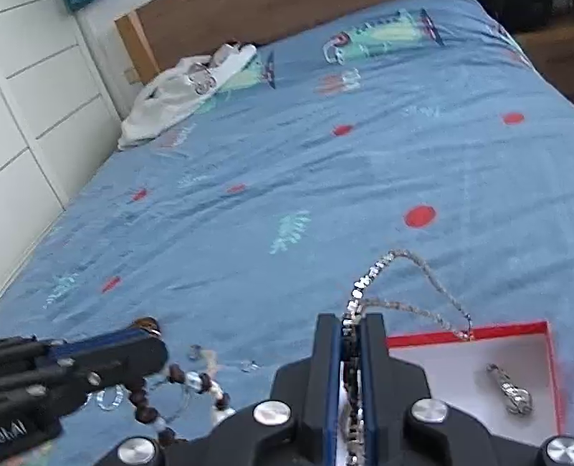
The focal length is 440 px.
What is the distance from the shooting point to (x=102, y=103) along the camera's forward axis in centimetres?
207.9

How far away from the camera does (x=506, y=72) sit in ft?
2.969

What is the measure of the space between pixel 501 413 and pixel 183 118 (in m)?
1.430

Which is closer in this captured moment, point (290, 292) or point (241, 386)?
point (241, 386)

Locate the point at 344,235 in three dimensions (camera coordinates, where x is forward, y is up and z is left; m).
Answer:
(0.614, -0.003, -0.080)

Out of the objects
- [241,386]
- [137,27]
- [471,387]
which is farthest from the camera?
[137,27]

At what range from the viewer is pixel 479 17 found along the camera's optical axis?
1226mm

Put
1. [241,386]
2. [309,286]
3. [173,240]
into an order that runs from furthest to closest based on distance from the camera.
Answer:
[173,240] > [309,286] > [241,386]

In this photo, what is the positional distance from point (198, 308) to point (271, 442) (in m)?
0.546

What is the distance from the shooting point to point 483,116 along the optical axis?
0.741 metres

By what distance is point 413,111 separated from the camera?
0.866 meters

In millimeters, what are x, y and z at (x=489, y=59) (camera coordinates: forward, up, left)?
(1009, 459, -523)

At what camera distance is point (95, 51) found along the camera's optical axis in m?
2.002

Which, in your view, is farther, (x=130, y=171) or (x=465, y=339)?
(x=130, y=171)

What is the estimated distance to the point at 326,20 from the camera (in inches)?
65.63

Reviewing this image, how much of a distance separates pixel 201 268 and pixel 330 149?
35.2 cm

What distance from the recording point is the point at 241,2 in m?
1.692

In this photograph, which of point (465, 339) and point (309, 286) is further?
point (309, 286)

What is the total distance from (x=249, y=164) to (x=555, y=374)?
2.554 feet

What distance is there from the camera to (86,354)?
167mm

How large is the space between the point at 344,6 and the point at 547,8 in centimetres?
81.3

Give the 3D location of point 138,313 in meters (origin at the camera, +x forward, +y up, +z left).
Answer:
(0.658, -0.125, 0.234)

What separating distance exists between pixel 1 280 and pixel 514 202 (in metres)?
1.585
